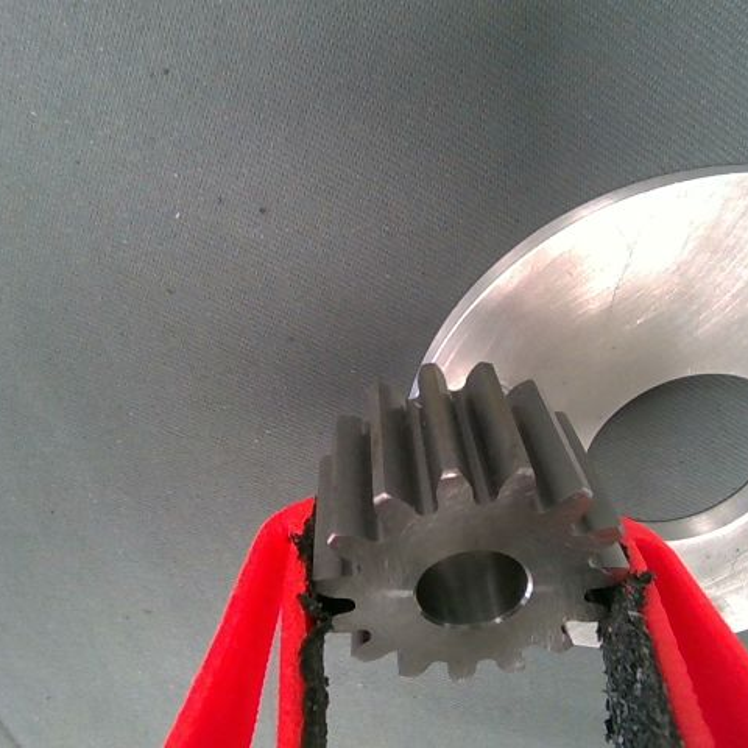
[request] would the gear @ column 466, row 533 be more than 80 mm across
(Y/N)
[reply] N
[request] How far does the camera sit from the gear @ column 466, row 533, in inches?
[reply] about 2.9 in
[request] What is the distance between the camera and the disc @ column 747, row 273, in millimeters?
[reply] about 121 mm
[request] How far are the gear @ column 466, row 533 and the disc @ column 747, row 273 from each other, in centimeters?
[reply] about 8.8 cm
